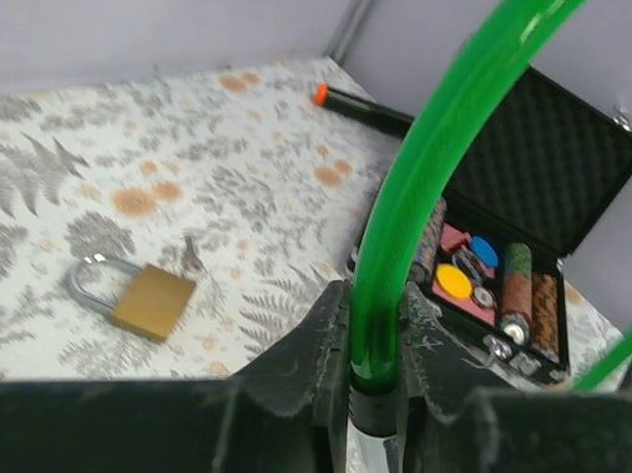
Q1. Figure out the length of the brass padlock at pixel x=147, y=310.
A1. 0.101 m

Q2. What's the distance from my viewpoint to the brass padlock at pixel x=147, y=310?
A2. 0.460 m

